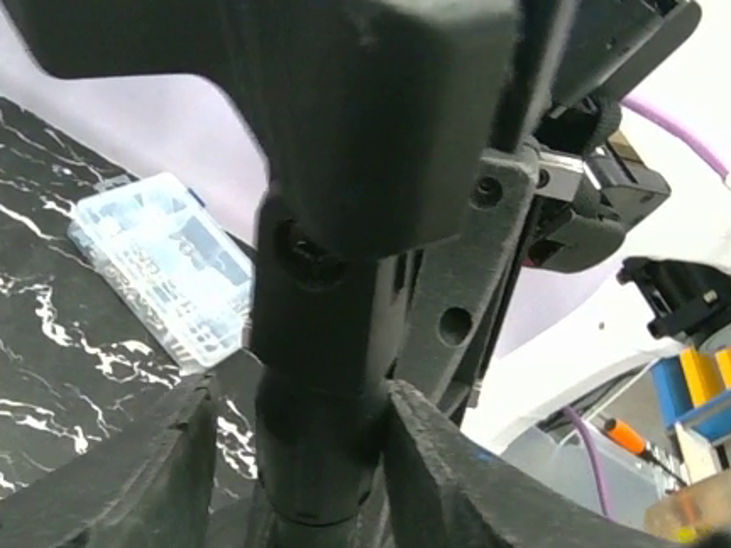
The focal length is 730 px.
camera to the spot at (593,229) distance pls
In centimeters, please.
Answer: The camera's distance to the spot at (593,229) comes out to 30.1 centimeters.
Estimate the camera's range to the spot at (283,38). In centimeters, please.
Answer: Looking through the camera, the spot at (283,38) is about 6.9 centimeters away.
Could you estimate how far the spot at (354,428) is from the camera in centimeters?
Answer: The distance from the camera to the spot at (354,428) is 12.7 centimeters.
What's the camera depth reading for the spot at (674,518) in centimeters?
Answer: From where the picture was taken, the spot at (674,518) is about 99.7 centimeters away.
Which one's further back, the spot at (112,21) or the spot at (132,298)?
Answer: Checking the spot at (112,21) against the spot at (132,298), the farther from the camera turns out to be the spot at (132,298).
